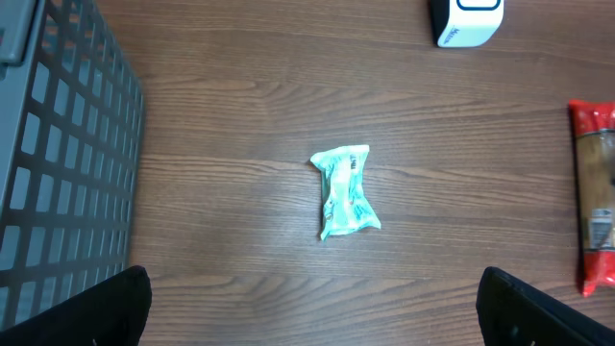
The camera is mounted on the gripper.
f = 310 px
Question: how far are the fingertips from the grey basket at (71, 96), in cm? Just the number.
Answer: 26

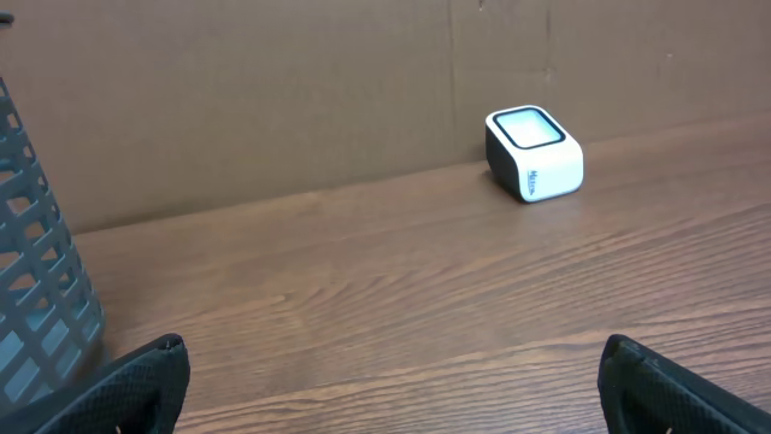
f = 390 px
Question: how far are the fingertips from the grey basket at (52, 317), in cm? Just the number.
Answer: 31

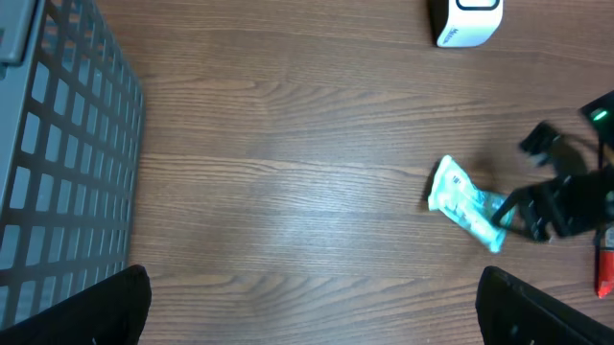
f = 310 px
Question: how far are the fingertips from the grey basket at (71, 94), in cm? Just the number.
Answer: 26

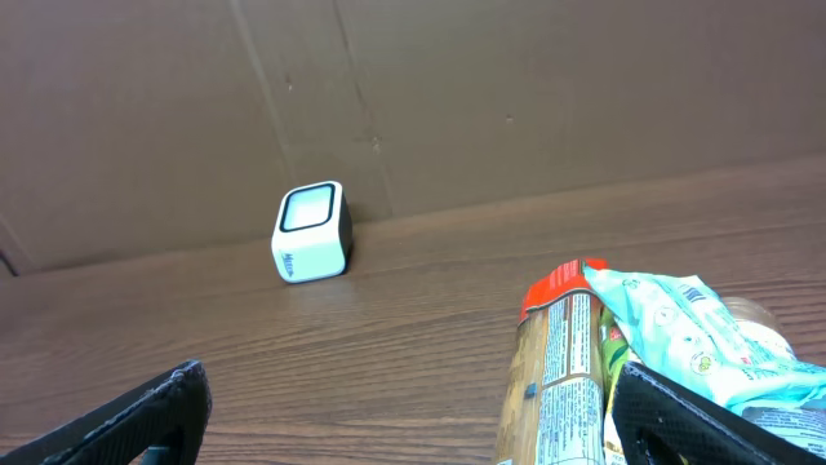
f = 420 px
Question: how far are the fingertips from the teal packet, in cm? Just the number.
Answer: 18

